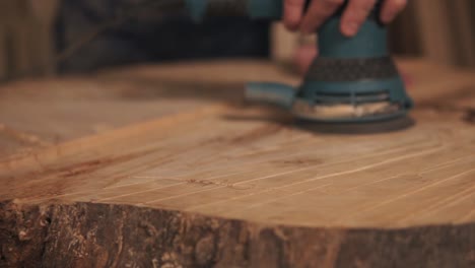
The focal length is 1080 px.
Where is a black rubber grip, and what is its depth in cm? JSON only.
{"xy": [351, 69], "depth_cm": 112.8}
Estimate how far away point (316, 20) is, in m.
1.130
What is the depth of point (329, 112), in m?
1.130
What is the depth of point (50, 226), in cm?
94.5
